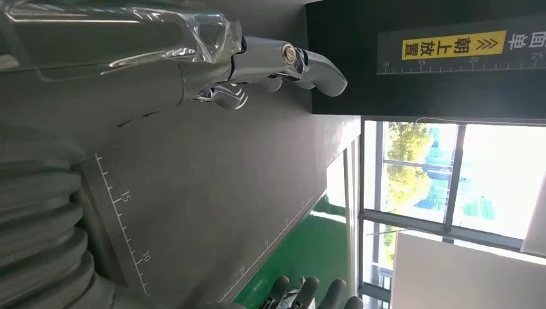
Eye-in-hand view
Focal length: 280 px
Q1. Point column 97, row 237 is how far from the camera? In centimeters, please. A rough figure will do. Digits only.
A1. 19

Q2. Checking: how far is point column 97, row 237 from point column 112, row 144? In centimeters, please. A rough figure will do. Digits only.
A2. 7

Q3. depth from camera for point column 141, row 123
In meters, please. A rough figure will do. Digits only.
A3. 0.21

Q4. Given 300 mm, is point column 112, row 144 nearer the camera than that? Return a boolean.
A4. True

